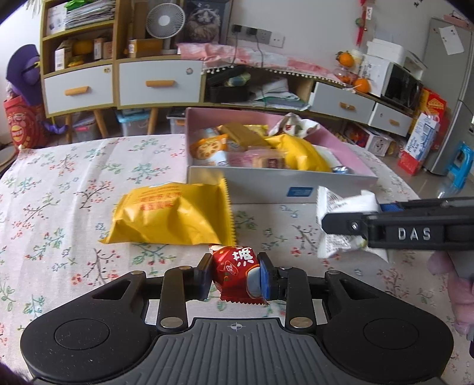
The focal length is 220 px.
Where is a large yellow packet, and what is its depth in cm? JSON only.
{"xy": [175, 218], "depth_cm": 16.2}
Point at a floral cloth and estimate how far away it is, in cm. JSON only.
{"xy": [59, 189], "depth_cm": 21.4}
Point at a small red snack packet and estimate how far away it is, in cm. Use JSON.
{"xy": [238, 274], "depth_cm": 11.7}
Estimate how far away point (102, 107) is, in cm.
78.0
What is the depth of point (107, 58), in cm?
70.1
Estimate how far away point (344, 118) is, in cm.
109.1
